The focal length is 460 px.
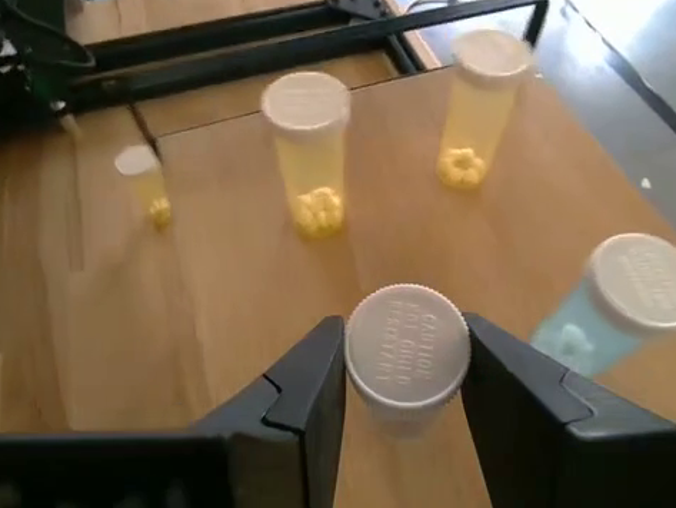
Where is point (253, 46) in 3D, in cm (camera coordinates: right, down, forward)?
(-8.5, -21.1, 47.4)

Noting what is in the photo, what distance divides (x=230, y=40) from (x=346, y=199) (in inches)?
13.79

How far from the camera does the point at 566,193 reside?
0.193 metres

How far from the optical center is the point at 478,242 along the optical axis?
183 mm

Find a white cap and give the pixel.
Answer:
[406,347]

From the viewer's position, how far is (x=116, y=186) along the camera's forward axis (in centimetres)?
38.8

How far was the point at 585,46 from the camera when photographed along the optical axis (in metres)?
1.746

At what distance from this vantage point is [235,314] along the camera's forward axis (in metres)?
0.172

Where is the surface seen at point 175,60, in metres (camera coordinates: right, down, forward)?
(-0.159, -0.189, 0.460)

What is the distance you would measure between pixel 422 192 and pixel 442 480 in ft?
0.365

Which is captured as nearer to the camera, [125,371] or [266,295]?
[266,295]

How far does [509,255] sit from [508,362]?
0.364 ft

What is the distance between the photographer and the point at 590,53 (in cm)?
172.5

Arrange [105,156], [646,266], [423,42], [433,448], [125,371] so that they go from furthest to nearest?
[423,42]
[105,156]
[125,371]
[433,448]
[646,266]

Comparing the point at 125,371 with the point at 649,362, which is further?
the point at 125,371

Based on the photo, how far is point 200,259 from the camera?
18.4 cm

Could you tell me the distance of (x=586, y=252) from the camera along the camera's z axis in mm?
178

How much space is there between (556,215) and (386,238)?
7.2 centimetres
